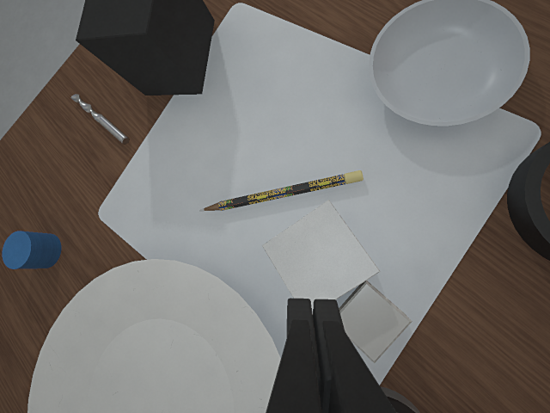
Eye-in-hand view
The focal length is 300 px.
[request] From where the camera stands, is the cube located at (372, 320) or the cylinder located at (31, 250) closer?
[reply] the cube
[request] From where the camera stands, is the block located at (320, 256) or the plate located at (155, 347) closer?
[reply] the block
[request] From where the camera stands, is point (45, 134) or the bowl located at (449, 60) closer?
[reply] the bowl located at (449, 60)
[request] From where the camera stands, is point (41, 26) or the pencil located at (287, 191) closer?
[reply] the pencil located at (287, 191)
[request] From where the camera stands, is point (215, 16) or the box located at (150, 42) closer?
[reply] the box located at (150, 42)
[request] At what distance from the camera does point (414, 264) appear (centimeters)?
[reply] 22.3 cm
